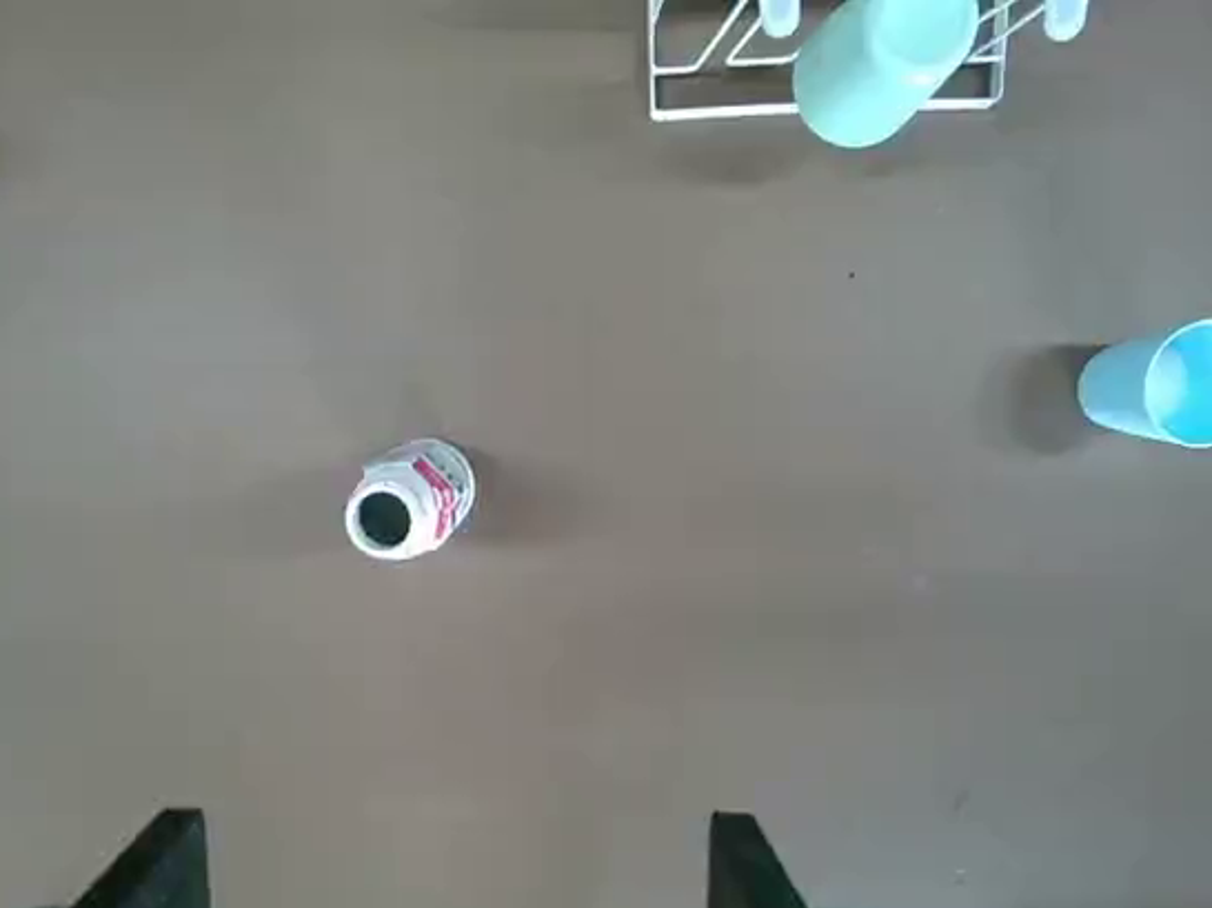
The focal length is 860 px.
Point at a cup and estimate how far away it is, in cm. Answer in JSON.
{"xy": [1175, 382], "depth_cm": 58.0}
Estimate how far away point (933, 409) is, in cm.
60.3
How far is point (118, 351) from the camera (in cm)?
60.7
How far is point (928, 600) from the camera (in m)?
0.626
